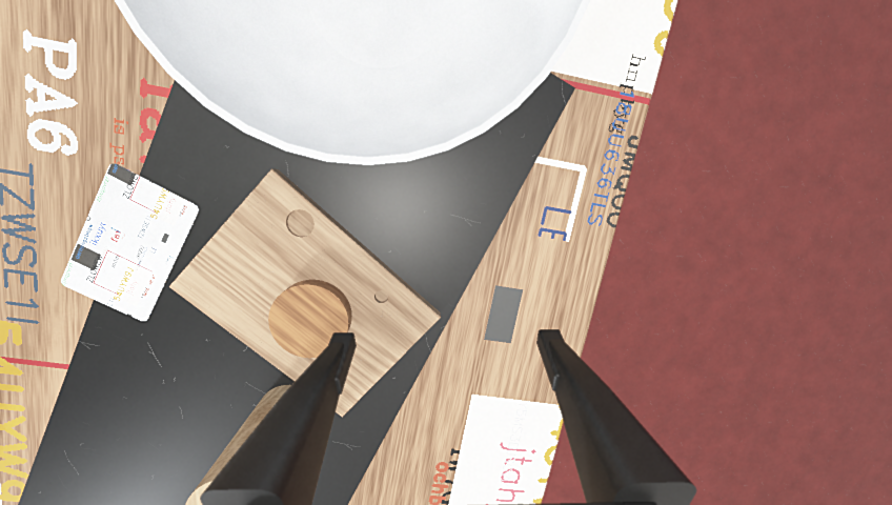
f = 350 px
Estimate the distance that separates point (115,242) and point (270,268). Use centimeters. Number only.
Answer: 9.7
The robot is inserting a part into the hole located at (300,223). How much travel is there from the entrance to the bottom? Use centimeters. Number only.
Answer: 0.3
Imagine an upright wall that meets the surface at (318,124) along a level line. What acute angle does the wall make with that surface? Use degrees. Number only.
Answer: 32
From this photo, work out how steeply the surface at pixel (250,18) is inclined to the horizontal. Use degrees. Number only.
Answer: 46
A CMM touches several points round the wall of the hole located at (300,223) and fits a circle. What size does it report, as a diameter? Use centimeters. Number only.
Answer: 1.7
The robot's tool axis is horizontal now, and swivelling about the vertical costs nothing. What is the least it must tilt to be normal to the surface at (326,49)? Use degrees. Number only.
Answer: 75
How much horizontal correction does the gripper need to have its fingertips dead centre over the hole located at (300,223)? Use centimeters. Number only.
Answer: 9.6
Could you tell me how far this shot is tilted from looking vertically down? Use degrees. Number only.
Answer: 12
